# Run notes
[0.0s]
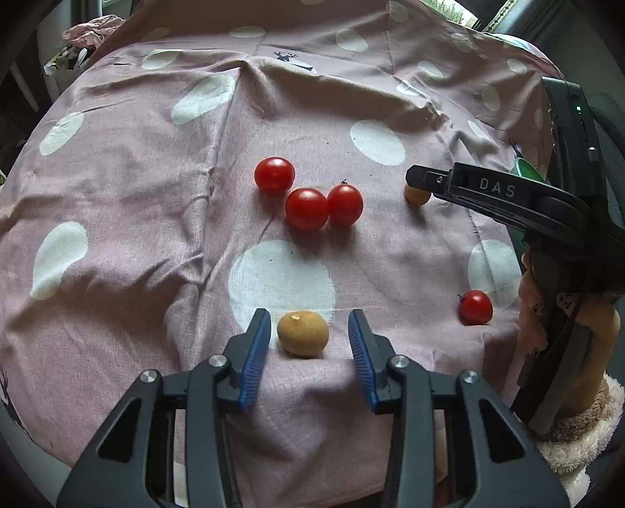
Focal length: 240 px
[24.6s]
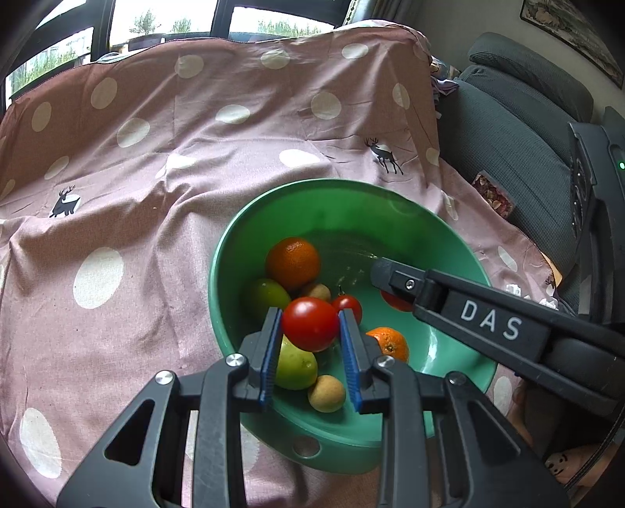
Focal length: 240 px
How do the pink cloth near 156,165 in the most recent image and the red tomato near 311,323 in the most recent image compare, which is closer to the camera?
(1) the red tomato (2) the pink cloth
(1) the red tomato
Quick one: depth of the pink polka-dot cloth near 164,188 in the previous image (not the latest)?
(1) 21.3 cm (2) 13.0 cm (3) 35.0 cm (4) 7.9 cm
(2) 13.0 cm
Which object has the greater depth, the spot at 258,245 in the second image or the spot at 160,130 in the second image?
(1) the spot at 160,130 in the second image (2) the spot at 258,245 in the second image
(1) the spot at 160,130 in the second image
